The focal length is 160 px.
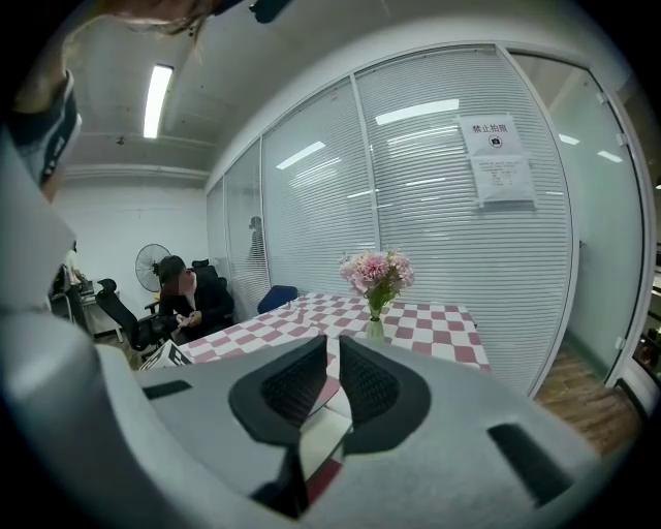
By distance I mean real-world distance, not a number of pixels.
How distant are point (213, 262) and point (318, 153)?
2.94 meters

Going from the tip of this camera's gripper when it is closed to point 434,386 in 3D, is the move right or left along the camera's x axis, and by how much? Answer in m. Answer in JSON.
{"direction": "right", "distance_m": 0.048}

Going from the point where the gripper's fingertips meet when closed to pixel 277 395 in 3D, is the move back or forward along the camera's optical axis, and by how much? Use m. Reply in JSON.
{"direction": "back", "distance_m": 0.054}

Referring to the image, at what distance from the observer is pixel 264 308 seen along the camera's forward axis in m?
1.16

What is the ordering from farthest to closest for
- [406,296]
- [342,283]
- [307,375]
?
[342,283] → [406,296] → [307,375]

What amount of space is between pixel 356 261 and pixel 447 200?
2.131ft

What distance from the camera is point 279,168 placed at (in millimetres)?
1265

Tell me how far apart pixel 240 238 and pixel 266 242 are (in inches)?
26.22

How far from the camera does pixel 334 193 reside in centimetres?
98.4

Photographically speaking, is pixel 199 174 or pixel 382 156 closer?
pixel 382 156

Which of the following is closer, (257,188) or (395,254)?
(395,254)

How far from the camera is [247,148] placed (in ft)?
5.06

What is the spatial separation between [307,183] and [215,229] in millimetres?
2333

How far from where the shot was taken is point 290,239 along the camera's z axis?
1.26 meters

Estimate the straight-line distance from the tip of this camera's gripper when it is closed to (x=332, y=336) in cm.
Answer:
52.6

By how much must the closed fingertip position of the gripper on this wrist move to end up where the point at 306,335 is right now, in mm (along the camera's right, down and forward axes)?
(-102, 255, 482)

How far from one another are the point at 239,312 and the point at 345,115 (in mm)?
2781

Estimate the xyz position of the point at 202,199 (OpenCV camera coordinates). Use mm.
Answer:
(-2779, -1269, 2630)

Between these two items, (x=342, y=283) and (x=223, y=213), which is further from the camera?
(x=223, y=213)

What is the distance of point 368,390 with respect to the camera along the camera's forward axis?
0.07 meters

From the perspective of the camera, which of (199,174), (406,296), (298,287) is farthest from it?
(199,174)

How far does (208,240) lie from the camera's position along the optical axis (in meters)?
2.74

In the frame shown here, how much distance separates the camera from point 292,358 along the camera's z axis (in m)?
0.07

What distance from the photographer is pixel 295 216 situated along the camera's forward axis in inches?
47.24

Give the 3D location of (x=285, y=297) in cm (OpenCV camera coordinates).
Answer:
(-36.1, 28.7, 113.4)

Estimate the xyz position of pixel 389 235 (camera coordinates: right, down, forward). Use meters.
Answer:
(0.312, -0.134, 0.821)

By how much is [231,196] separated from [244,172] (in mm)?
455
